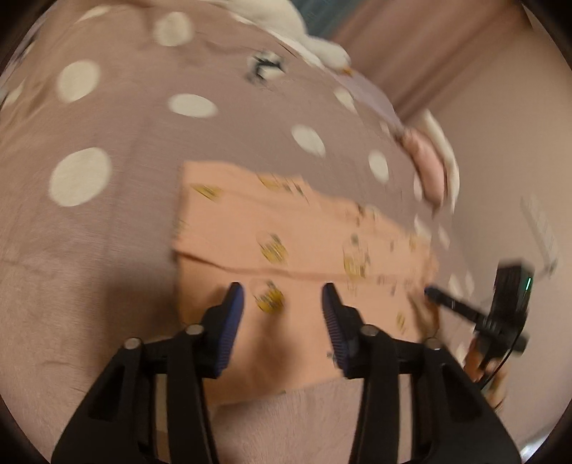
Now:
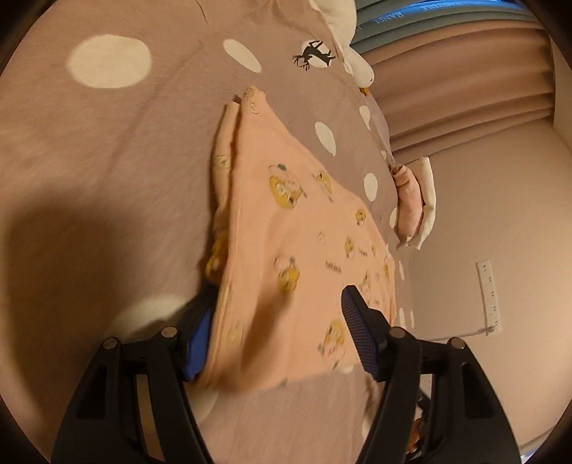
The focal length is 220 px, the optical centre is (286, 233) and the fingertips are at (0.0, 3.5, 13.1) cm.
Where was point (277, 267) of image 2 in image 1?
[255, 293]
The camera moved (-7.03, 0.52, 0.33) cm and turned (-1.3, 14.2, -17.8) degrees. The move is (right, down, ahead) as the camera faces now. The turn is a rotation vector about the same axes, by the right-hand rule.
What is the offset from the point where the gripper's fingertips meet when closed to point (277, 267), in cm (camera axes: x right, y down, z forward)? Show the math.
Match in image 1: (255, 293)
Lens distortion: small
Without the rotation = (255, 293) rotated by (1.3, -14.2, 17.8) degrees = (179, 270)
Shift in x = 179 − 277 = -98 px
Pixels from centre = 179 − 286 = -107 px
Depth = (focal length × move right − pixels from centre × move ahead) ÷ shift = (220 × (-7.03) − (-107) × 0.33) ÷ (-98) = (-1546.6 − (-35.31)) ÷ (-98) = -1511.29 ÷ (-98) = 15.4 cm
Right of the camera = (x − centre x) × depth ÷ focal length = (277 − 286) × 15.4 ÷ 220 = -0.6 cm
Down from the camera = (y − centre y) × depth ÷ focal length = (267 − 233) × 15.4 ÷ 220 = 2.4 cm
From the fingertips = (right, down, depth) − fingertips = (-0.6, 2.4, 15.4) − (0.0, 3.5, 13.1) = (-0.6, -1.1, 2.3) cm
Between the fingers? no
